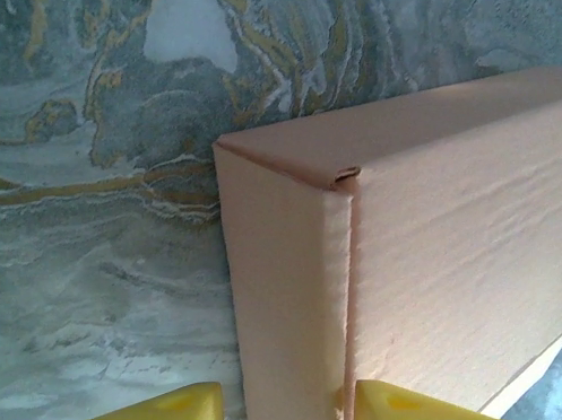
For a straight-on approach to the paper box at pixel x=418, y=237, what lateral and vertical repositioning does the gripper need first? Answer in a sentence.
1.1 inches right and 1.3 inches up should do it.
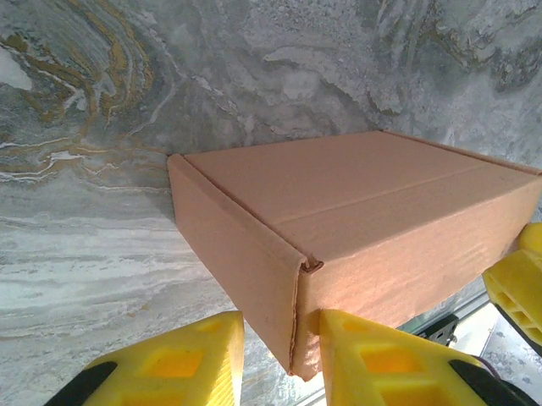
For a straight-on approach to the box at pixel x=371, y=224, what lateral and vertical repositioning does the gripper need first? Answer in a sentence.
1.1 inches right and 0.9 inches up should do it.
